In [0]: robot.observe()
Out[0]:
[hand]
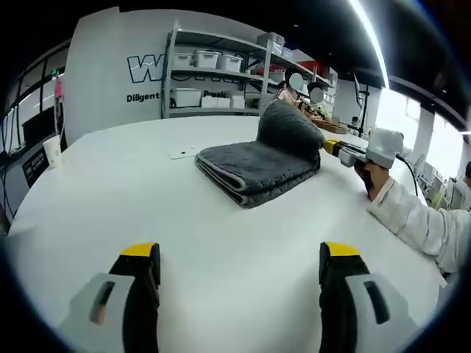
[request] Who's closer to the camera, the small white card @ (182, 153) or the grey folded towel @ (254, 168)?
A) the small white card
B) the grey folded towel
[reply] B
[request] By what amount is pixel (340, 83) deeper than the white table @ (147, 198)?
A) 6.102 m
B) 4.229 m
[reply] B
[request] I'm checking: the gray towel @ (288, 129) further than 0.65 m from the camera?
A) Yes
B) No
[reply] B
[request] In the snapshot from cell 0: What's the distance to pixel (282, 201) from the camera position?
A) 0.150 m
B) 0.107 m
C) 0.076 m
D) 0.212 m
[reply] D
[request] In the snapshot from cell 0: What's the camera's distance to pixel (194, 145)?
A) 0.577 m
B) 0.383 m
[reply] B
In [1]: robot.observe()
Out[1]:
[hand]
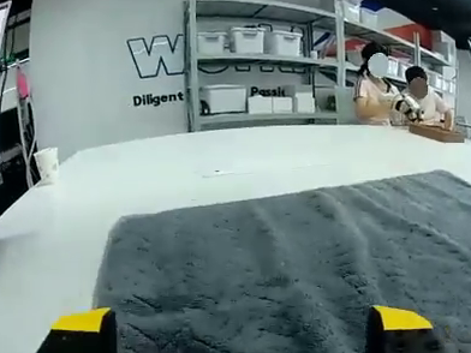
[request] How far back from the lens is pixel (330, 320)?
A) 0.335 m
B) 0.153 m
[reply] B
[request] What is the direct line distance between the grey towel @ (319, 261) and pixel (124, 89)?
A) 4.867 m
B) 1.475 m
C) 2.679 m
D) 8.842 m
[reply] C
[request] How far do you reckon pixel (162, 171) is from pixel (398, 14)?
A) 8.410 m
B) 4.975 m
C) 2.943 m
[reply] B
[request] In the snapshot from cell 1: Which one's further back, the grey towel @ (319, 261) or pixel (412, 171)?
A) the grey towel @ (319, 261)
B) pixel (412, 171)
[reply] B
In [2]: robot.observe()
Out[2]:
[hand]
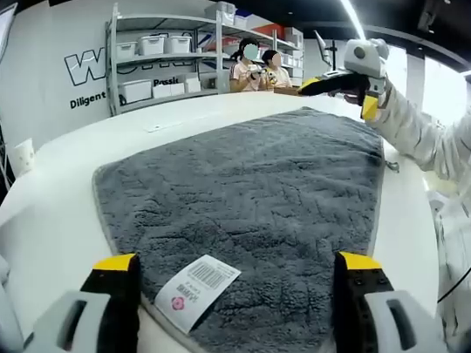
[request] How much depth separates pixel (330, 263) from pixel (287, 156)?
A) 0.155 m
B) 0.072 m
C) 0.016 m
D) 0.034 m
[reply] A
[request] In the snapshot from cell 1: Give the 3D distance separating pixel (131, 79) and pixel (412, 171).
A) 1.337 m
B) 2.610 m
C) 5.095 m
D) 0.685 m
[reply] B
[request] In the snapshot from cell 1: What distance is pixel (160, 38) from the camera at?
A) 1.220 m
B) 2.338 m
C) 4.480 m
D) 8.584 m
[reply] B
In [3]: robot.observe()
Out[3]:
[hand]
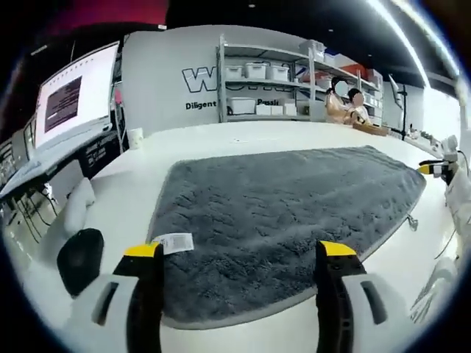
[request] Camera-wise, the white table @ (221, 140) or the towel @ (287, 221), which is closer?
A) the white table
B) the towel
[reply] B
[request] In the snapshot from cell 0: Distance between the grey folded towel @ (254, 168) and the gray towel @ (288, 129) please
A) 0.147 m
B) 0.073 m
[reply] A
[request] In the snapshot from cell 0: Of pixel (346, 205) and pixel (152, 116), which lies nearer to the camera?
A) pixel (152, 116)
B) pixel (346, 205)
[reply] B
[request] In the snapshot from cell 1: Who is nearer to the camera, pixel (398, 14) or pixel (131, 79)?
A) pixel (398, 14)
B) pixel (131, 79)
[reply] B
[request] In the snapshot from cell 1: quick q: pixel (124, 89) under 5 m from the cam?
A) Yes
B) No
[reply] A
